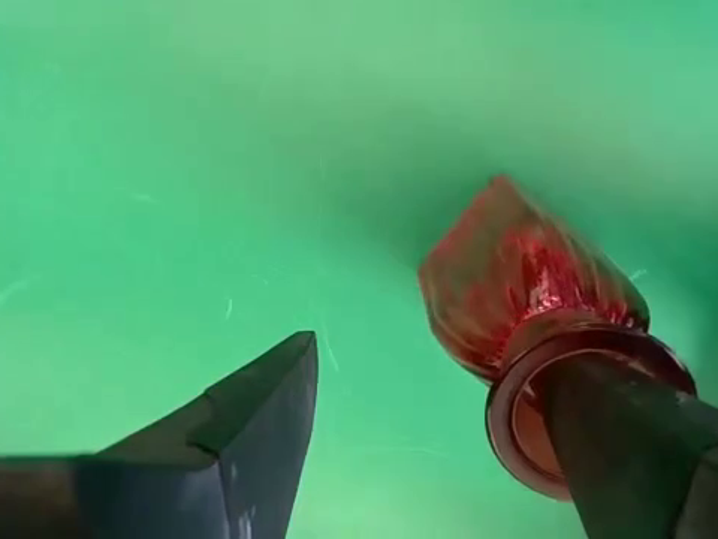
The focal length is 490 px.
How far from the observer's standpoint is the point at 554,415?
99 millimetres

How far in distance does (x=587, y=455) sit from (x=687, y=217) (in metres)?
0.124

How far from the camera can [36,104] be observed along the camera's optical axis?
21.9cm

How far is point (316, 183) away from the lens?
0.649ft

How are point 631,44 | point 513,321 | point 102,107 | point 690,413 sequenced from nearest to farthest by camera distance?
point 690,413 → point 513,321 → point 631,44 → point 102,107

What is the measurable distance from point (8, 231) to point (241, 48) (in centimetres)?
14.6

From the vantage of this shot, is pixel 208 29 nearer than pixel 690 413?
No

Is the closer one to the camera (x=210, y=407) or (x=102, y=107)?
(x=210, y=407)

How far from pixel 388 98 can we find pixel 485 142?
0.040 m

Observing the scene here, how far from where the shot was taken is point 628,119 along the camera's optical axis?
0.166 meters

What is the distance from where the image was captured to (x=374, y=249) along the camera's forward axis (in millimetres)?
199

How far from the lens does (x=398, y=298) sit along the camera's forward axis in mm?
201

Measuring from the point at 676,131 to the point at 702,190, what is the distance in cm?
2.3

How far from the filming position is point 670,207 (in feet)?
0.554

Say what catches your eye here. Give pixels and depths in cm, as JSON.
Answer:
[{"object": "red vase", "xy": [524, 292], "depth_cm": 11.6}]

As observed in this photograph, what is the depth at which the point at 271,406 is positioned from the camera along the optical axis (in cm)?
7.1

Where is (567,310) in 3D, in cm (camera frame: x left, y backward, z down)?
(-4.7, -10.6, 0.9)

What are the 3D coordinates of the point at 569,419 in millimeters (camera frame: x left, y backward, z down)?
(-42, -93, 30)
